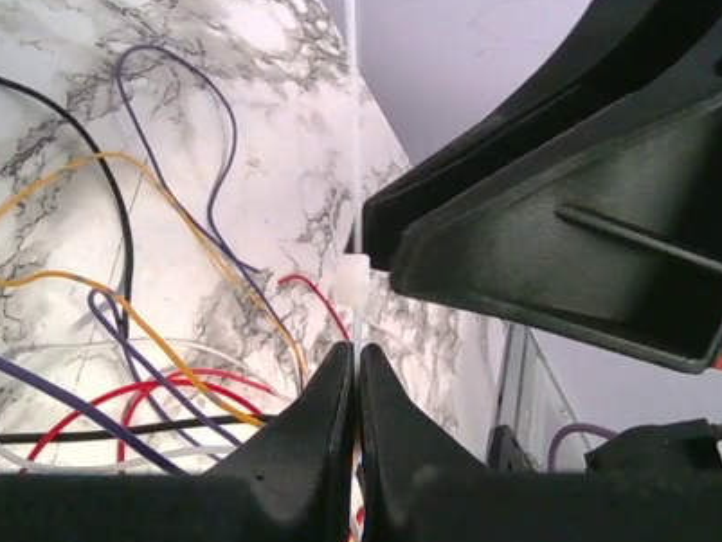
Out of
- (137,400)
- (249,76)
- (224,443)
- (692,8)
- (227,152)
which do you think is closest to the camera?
(692,8)

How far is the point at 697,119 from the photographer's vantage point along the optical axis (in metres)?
0.138

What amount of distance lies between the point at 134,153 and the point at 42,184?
0.190 feet

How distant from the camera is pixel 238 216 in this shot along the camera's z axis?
0.362 meters

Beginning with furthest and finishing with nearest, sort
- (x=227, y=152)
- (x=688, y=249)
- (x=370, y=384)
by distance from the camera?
(x=227, y=152) → (x=688, y=249) → (x=370, y=384)

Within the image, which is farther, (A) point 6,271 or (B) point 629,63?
(A) point 6,271

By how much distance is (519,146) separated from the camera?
152 millimetres

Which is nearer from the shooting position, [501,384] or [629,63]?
[629,63]

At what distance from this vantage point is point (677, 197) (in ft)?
0.468

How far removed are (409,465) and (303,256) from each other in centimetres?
32.3

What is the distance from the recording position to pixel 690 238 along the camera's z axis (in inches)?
5.77

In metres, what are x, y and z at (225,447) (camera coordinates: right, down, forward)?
(-0.054, 0.070, 0.281)

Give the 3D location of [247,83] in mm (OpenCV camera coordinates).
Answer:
(-69, -114, 429)

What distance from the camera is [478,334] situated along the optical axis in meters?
0.611

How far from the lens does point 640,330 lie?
149 millimetres

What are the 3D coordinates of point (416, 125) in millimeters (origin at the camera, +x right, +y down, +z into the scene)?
(56, -146, 706)

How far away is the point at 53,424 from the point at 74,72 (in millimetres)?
153

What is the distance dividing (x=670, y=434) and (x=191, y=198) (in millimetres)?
308

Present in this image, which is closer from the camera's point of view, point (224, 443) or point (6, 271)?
point (6, 271)

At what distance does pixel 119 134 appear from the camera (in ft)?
1.004

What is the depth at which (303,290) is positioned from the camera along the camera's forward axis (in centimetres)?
38.8

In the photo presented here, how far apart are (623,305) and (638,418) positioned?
71.3 cm

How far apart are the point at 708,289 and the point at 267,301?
240 millimetres
